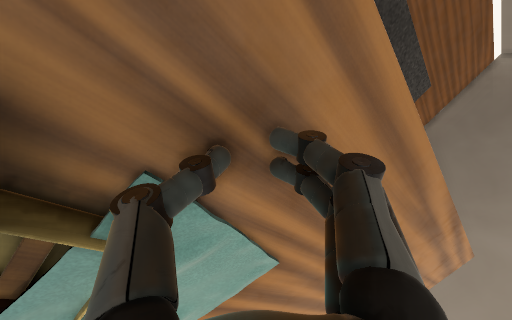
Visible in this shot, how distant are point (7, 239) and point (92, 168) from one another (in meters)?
0.08

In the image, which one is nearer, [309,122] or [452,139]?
[309,122]

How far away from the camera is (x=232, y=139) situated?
0.449 ft

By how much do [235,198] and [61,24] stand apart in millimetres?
147

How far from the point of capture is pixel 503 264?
2.716 ft

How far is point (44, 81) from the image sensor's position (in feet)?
0.30

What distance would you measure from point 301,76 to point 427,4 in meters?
1.34

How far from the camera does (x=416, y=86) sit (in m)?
1.13

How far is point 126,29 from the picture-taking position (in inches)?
3.59

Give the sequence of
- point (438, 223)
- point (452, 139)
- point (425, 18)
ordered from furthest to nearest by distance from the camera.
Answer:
1. point (452, 139)
2. point (425, 18)
3. point (438, 223)

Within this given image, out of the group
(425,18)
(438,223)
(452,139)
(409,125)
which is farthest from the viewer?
(452,139)

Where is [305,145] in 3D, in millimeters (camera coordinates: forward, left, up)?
(100, -27, 8)

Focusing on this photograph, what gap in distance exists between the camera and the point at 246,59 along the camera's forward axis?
4.48 inches

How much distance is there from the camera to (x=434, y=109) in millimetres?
1288

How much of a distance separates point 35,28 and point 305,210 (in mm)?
231

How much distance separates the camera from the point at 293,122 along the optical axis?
14.5 cm

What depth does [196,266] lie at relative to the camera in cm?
18.9

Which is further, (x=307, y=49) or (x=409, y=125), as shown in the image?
(x=409, y=125)

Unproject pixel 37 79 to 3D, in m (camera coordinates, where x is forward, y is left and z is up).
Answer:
(0.090, 0.109, 0.040)

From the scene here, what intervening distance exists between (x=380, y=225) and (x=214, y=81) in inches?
4.39

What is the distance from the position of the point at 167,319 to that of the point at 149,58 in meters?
0.12

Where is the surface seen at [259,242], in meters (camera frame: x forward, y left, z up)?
(0.207, -0.004, -0.095)

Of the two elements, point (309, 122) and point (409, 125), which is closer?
point (309, 122)
